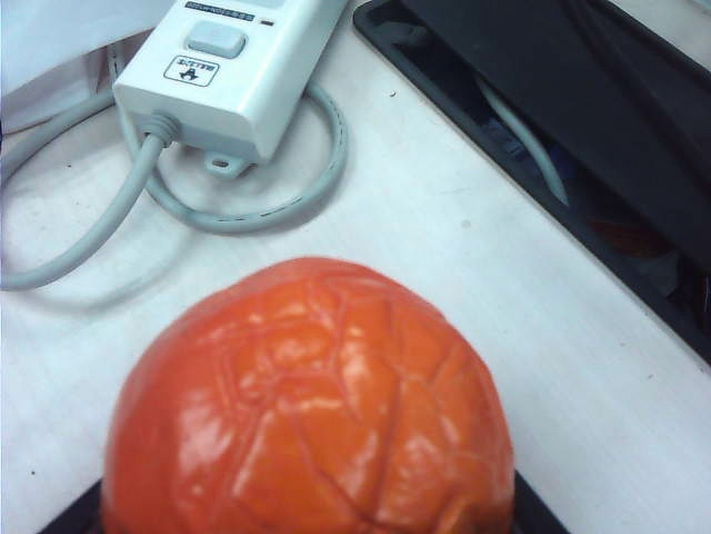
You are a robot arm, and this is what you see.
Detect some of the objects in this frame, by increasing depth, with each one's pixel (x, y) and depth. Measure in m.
- white power strip: [232, 76]; 0.186 m
- white paper bag: [51, 63]; 0.199 m
- black plastic tray: [439, 72]; 0.237 m

